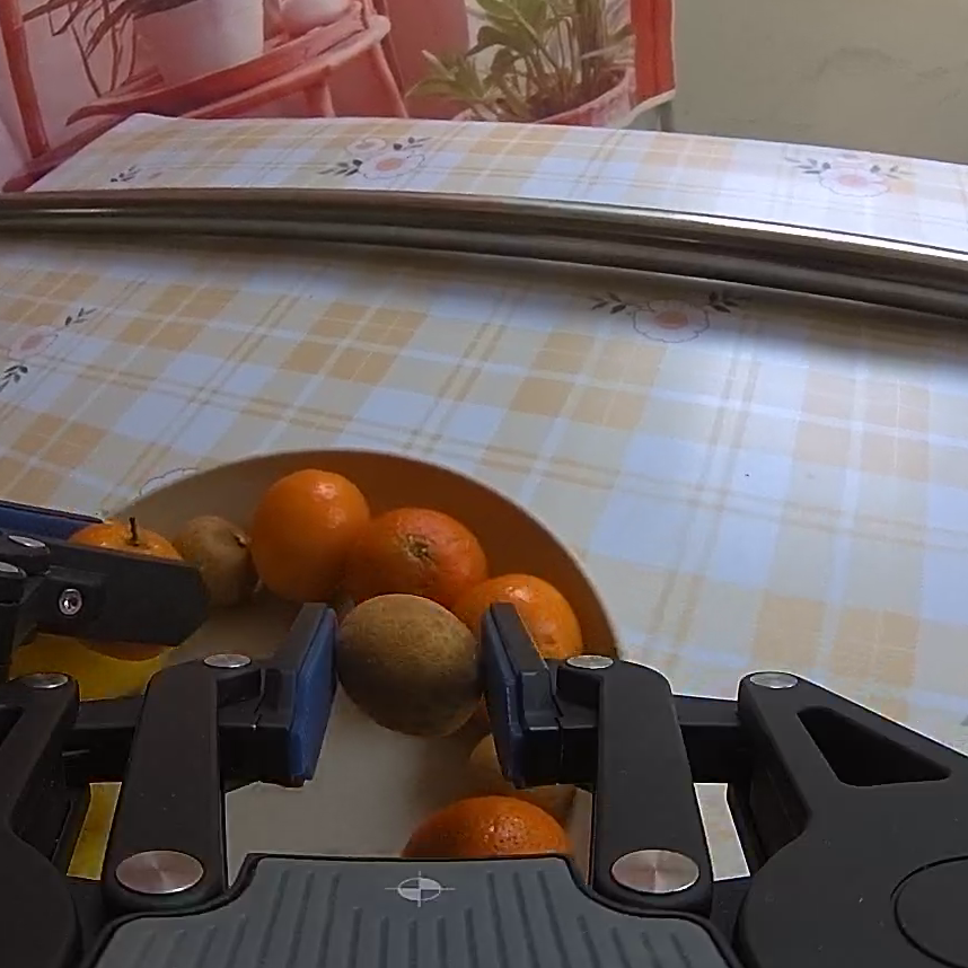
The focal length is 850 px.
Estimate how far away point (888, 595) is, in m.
0.220
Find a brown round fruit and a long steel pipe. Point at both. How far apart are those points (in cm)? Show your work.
Brown round fruit: at (406, 660), depth ≈ 13.2 cm
Long steel pipe: at (670, 242), depth ≈ 33.9 cm
Difference across the image ≈ 16.0 cm
Depth difference = 33.9 − 13.2 = 20.7 cm
Total distance = √(difference across the image² + depth difference²) = √(16.0² + 20.7²) = 26.2 cm
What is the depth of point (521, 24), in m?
0.999
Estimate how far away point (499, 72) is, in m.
1.023
